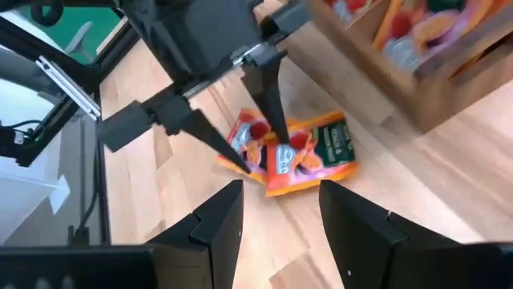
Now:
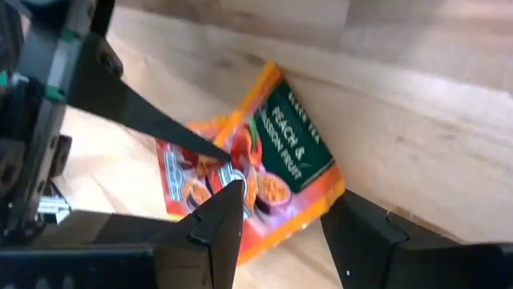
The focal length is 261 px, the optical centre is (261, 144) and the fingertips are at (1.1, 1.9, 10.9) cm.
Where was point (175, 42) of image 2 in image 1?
[293, 80]
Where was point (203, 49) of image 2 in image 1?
[306, 91]
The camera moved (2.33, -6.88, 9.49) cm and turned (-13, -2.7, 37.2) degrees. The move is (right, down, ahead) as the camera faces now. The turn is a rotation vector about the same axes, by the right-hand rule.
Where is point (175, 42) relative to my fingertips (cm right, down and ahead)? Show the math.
Match in image 1: (293, 80)
Lens distortion: small
With the camera's turn undone = (293, 80) rotated by (13, 2.7, -37.2) degrees = (239, 5)
Shift in x = 239 - 175 = 64 px
Pixels from centre = 239 - 261 = -22 px
Depth = (focal length * move right - pixels from centre * move ahead) / shift = (261 * 2.33 - (-22) * 9.49) / 64 = (608.13 - (-208.78)) / 64 = 816.91 / 64 = 12.8 cm
Right of the camera = (x - centre x) * depth / focal length = (175 - 261) * 12.8 / 261 = -4.2 cm
Down from the camera = (y - centre y) * depth / focal length = (42 - 144) * 12.8 / 261 = -5.0 cm
From the fingertips = (right, down, depth) - fingertips = (-4.2, -5.0, 12.8) - (1.1, 1.9, 10.9) = (-5.3, -6.9, 1.9) cm
Between the fingers? no
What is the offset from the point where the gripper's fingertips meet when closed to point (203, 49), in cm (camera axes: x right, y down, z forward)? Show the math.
Match in image 1: (306, 91)
Lens distortion: small
With the camera's turn undone = (306, 91) rotated by (13, 2.7, -37.2) degrees = (257, 6)
Shift in x = 257 - 203 = 54 px
Pixels from centre = 257 - 261 = -4 px
Depth = (focal length * move right - pixels from centre * move ahead) / shift = (261 * 2.33 - (-4) * 9.49) / 54 = (608.13 - (-37.96)) / 54 = 646.09 / 54 = 12.0 cm
Right of the camera = (x - centre x) * depth / focal length = (203 - 261) * 12.0 / 261 = -2.7 cm
Down from the camera = (y - centre y) * depth / focal length = (49 - 144) * 12.0 / 261 = -4.4 cm
From the fingertips = (right, down, depth) - fingertips = (-2.7, -4.4, 12.0) - (1.1, 1.9, 10.9) = (-3.8, -6.3, 1.1) cm
Between the fingers? no
